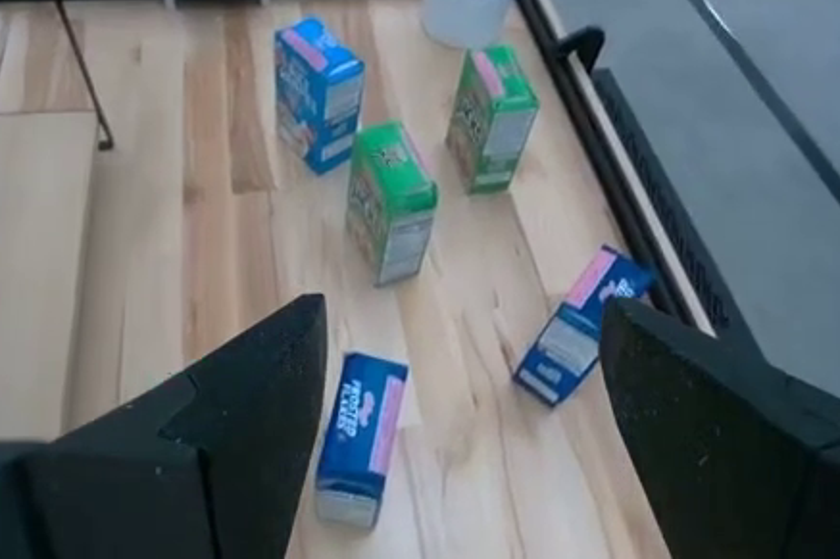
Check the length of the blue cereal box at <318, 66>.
14.2cm
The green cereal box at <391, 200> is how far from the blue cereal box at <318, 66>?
14.1cm
